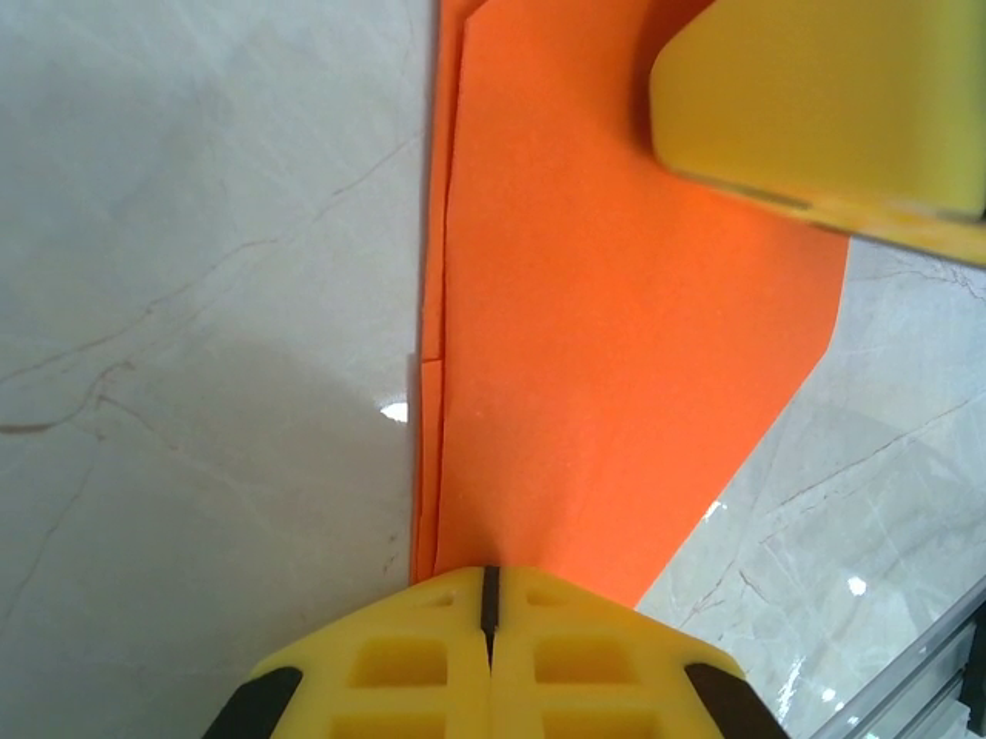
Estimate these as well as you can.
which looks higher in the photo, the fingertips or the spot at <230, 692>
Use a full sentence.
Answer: The fingertips are higher in the photo.
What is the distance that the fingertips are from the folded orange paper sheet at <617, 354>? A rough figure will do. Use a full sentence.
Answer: The fingertips are 4cm from the folded orange paper sheet at <617, 354>.
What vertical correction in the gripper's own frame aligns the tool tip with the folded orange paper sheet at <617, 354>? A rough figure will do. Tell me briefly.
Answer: Go 3cm up.
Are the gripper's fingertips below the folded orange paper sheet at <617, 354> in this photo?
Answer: Yes.
